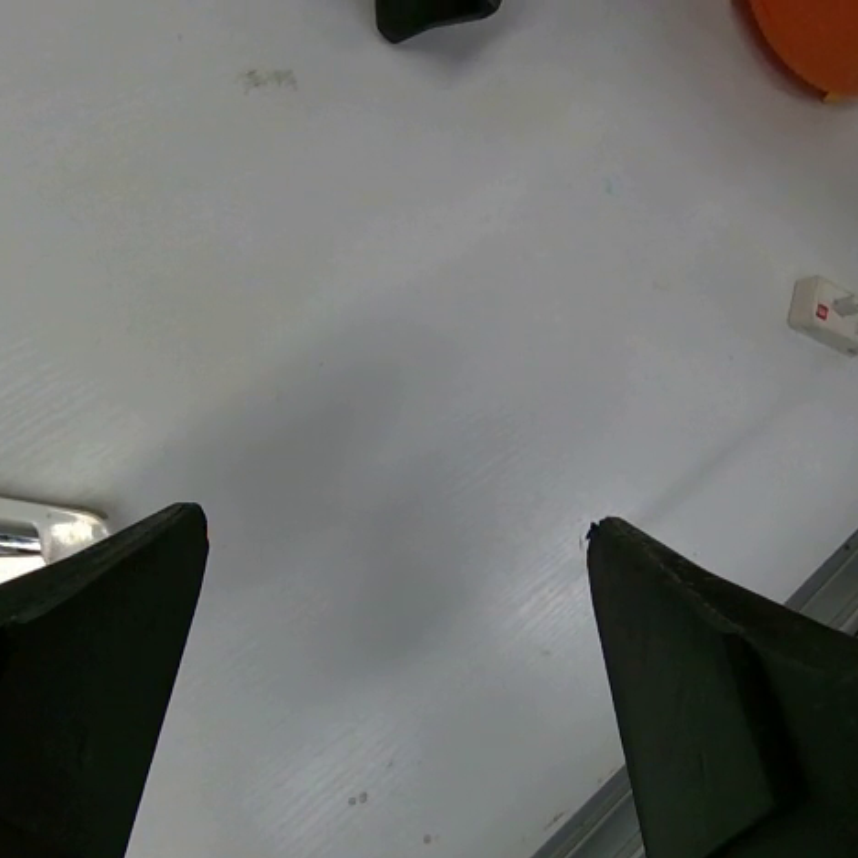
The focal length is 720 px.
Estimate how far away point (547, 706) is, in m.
0.361
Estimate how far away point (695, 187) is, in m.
0.416
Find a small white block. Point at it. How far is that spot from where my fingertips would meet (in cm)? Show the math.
Where the fingertips would meet: pixel (392, 527), depth ≈ 14.9 cm
Small white block: pixel (833, 314), depth ≈ 42.5 cm
Ahead = object depth - fingertip depth = 42.5 - 14.9 = 27.6 cm
Right of the fingertips ≈ 25.1 cm
Down from the fingertips ≈ -9.5 cm
Total distance = √(ahead² + right² + down²) = √(27.6² + 25.1² + (-9.5)²) = 38.5 cm
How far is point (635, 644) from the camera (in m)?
0.117
